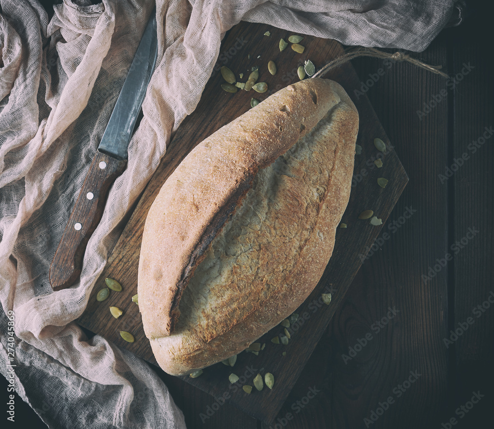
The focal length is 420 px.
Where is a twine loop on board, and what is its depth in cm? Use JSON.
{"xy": [377, 55], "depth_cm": 35.1}
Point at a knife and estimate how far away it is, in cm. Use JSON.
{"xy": [104, 163], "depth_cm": 34.1}
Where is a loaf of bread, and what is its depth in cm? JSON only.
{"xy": [246, 226], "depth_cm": 29.4}
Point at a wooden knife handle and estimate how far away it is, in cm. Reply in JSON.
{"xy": [84, 220], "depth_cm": 34.1}
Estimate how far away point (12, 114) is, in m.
0.35
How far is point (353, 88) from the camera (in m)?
0.36
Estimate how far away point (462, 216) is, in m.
0.39
